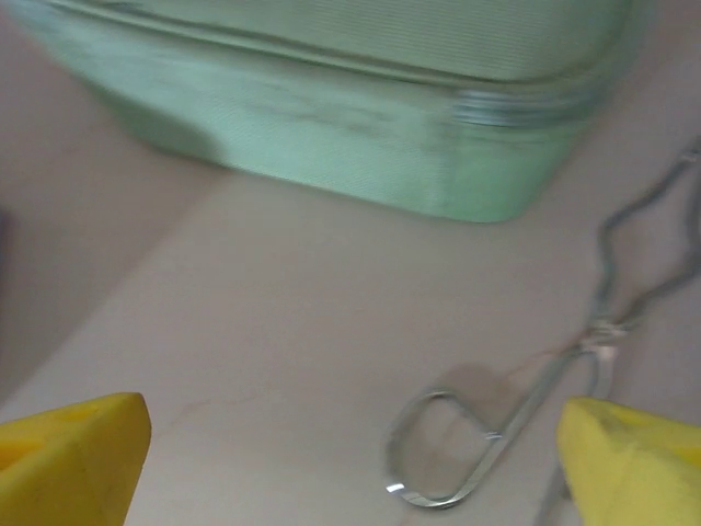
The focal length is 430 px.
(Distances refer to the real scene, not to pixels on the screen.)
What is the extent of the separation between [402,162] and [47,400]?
19.5 centimetres

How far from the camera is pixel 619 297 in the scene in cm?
19.3

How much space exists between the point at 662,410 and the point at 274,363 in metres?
0.167

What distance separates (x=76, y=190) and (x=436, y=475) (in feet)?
0.766

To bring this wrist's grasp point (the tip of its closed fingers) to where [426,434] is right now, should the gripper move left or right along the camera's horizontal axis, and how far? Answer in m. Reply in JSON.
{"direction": "right", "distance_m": 0.032}

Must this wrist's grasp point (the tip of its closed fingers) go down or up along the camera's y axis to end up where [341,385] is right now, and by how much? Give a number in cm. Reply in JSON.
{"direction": "down", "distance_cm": 2.1}

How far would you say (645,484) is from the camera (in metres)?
0.068

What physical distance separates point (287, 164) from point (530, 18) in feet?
0.371

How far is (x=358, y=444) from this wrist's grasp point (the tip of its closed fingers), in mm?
100

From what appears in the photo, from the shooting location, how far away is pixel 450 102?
0.135 meters

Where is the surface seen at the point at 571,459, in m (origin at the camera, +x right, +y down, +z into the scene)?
(0.047, 0.041, 0.089)

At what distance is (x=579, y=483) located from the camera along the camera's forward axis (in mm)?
86

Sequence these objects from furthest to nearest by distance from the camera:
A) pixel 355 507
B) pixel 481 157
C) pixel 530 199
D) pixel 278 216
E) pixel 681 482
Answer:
pixel 278 216, pixel 530 199, pixel 355 507, pixel 481 157, pixel 681 482

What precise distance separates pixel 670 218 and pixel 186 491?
254 millimetres

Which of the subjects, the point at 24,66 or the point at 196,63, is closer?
the point at 196,63

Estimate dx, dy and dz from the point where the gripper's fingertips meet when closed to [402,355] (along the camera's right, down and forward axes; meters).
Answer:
(0.023, 0.008, 0.100)

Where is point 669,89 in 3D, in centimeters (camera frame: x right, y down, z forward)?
(17.1, -9.3, 22.7)

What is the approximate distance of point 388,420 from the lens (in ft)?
0.609

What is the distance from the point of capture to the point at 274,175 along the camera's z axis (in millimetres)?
217

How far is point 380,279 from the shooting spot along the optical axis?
20.6 centimetres

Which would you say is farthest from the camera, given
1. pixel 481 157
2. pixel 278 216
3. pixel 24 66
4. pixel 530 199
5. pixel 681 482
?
pixel 24 66

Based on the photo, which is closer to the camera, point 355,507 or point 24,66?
point 355,507

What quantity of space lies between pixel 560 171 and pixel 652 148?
49 mm

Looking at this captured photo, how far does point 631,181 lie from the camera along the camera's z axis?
0.212 m

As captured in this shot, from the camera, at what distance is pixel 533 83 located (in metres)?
0.130

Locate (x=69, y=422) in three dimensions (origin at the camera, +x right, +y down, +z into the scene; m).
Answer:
(-0.050, 0.029, 0.077)

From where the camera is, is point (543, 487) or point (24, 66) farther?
point (24, 66)
